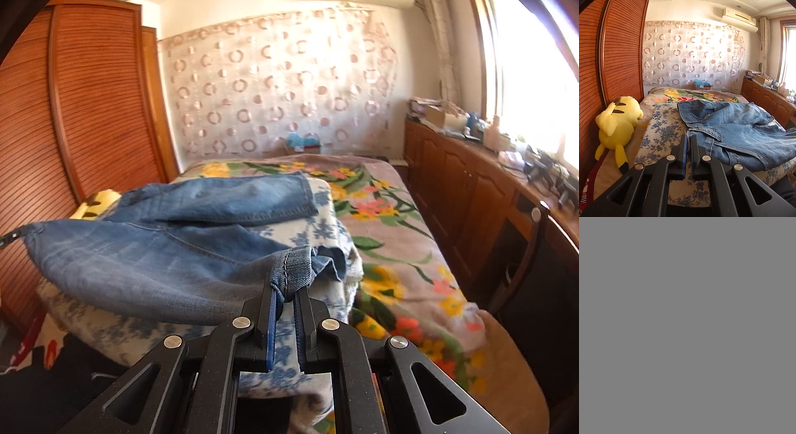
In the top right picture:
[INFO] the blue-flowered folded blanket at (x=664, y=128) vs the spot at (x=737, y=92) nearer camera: The blue-flowered folded blanket at (x=664, y=128).
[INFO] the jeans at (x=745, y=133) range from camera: 30.0 cm.
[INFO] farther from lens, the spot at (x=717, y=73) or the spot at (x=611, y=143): The spot at (x=717, y=73).
